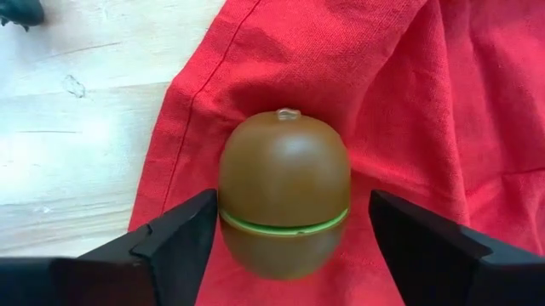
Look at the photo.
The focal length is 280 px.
What does the brown egg-shaped toy fruit measure across? Answer in mm. Digits only. -> 48
In this picture, how far from the camera is the red cloth? Answer in mm. Digits only. -> 113
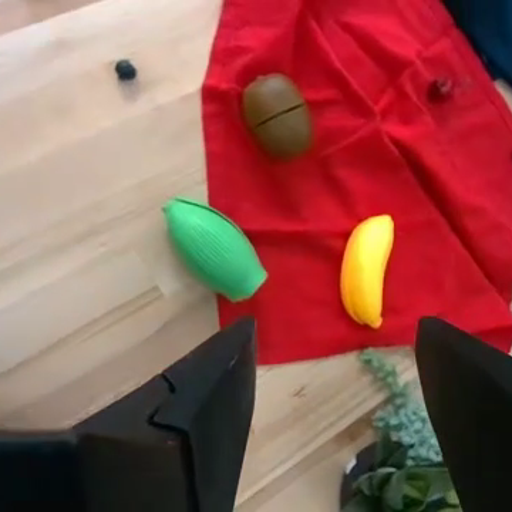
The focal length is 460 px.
What does the smooth brown egg-shaped toy fruit near (276, 111) measure across? Answer in mm. Digits only. -> 47
In this picture, how far from the camera is the smooth brown egg-shaped toy fruit near (276, 111)? Answer in mm. Digits only. -> 346
